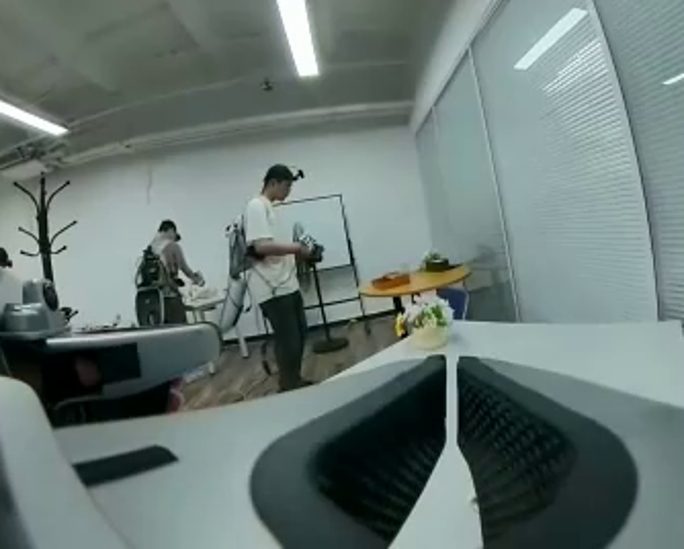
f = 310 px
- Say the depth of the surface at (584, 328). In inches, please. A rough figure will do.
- Somewhere near 34 inches.
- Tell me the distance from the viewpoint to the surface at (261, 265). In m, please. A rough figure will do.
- 2.59 meters from the camera.
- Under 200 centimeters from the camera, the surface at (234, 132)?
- no
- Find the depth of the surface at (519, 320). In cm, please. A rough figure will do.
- Looks like 199 centimeters.
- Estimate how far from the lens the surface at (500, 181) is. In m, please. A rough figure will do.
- Depth: 1.81 meters.
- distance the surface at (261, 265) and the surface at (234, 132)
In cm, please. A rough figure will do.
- Just about 311 centimeters.
